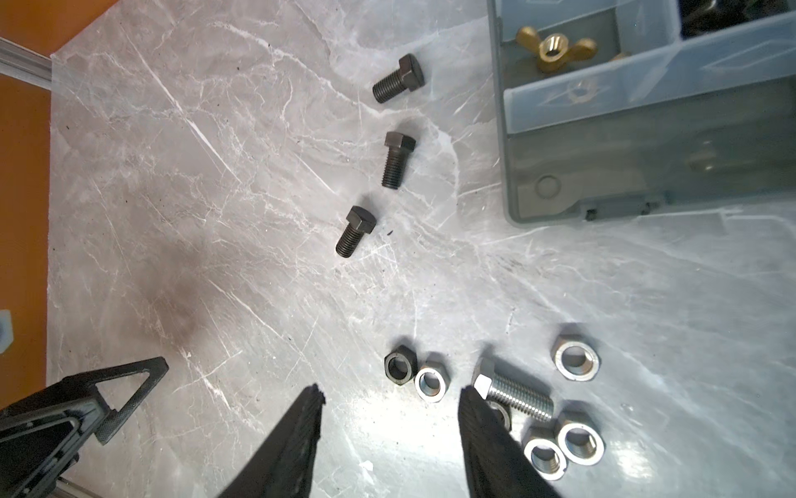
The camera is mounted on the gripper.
Operator: Sideways adjustment for the brass-coloured wing nut at (556, 46)?
Robot: right by 114 millimetres
Operator: How far does the camera sit from the brass-coloured wing nut at (556, 46)?
Robot: around 185 millimetres
Operator: how far in front of the tool tip is the black hex nut at (401, 366), along the approach
Robot: around 100 millimetres
Operator: State whether the black hex nut at (401, 366) appears left or right of the gripper.
Robot: right
